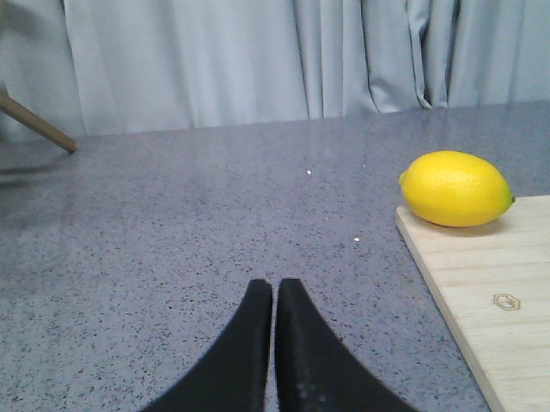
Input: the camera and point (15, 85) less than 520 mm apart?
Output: No
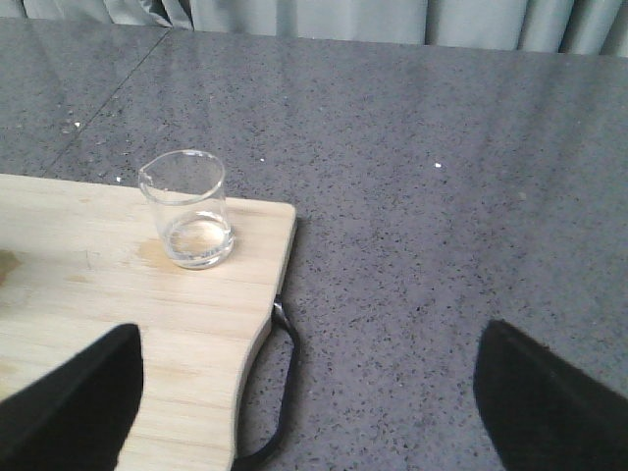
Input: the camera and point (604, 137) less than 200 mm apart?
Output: No
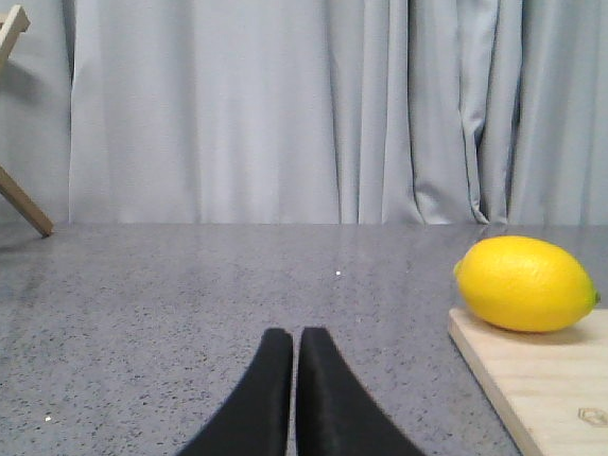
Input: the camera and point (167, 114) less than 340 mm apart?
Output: No
